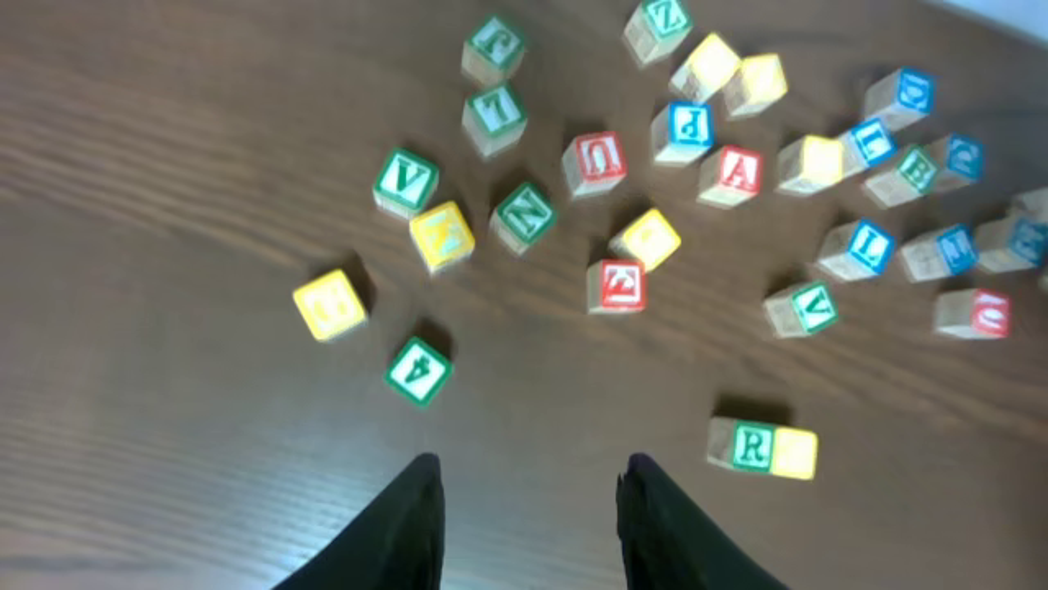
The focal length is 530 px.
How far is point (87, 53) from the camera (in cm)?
31.6
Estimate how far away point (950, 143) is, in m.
0.40
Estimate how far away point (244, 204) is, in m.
0.32
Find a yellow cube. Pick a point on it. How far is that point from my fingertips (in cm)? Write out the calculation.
Where the fingertips would meet: at (522, 483), depth ≈ 9.5 cm
Yellow cube: at (793, 454), depth ≈ 34.3 cm
Forward = object depth - fingertip depth = 34.3 - 9.5 = 24.8 cm
Right of the fingertips ≈ 17.3 cm
Down from the fingertips ≈ 7.0 cm
Straight-line distance = √(forward² + right² + down²) = √(24.8² + 17.3² + 7.0²) = 31.0 cm
